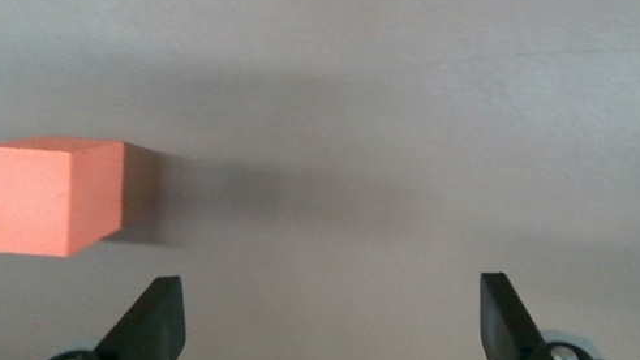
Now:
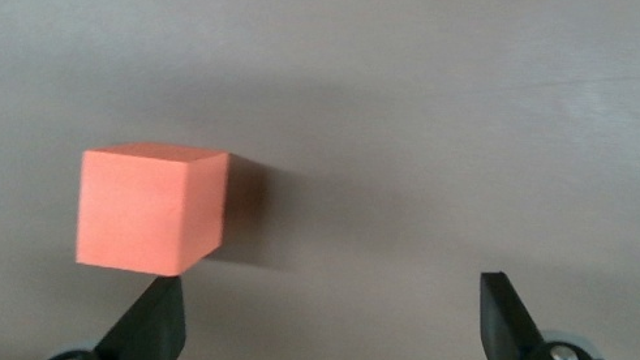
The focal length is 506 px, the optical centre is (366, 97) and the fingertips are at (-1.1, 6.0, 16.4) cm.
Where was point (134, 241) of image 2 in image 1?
[26, 228]
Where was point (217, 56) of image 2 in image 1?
[109, 52]
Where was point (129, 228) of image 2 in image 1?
[20, 216]
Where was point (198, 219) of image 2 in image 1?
[91, 204]
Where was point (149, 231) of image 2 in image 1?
[39, 217]
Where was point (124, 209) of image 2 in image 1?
[14, 198]
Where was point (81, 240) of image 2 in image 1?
out of view
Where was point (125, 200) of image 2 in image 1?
[15, 189]
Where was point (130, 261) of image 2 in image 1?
[23, 246]
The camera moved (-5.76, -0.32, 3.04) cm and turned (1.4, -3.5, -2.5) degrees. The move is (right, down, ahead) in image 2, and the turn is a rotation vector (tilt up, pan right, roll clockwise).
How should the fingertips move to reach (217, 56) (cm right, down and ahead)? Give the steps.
In image 1: (109, 52)
Lens distortion: small
Corrected for the turn = (109, 52) rotated by (-1.4, 3.5, 2.5) degrees = (149, 55)
Parallax in x = 149 - 217 = -68 px
Pixels from centre = 149 - 366 = -217 px
Depth = (focal length × move right - pixels from centre × move ahead) / parallax = (506 × (-5.76) - (-217) × 3.04) / (-68) = (-2914.56 - (-659.68)) / (-68) = -2254.88 / (-68) = 33.2 cm
Right of the camera = (x - centre x) × depth / focal length = (217 - 366) × 33.2 / 506 = -9.8 cm
Down from the camera = (y - centre y) × depth / focal length = (56 - 97) × 33.2 / 506 = -2.7 cm
Offset = (right, down, depth) - fingertips = (-9.8, -2.7, 33.2) - (-1.1, 6.0, 16.4) = (-8.7, -8.7, 16.8) cm
Would closing now pinch that exact spot? no
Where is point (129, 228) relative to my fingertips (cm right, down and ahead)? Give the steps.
In image 1: (20, 216)
Lens distortion: small
Corrected for the turn = (20, 216) rotated by (-1.4, 3.5, 2.5) degrees = (57, 210)
Parallax in x = 57 - 129 = -72 px
Pixels from centre = 57 - 366 = -309 px
Depth = (focal length × move right - pixels from centre × move ahead) / parallax = (506 × (-5.76) - (-309) × 3.04) / (-72) = (-2914.56 - (-939.36)) / (-72) = -1975.2 / (-72) = 27.4 cm
Right of the camera ≈ -13.0 cm
Down from the camera ≈ 7.2 cm
Offset = (right, down, depth) - fingertips = (-13.0, 7.2, 27.4) - (-1.1, 6.0, 16.4) = (-11.9, 1.2, 11.0) cm
Would closing now pinch that exact spot? no
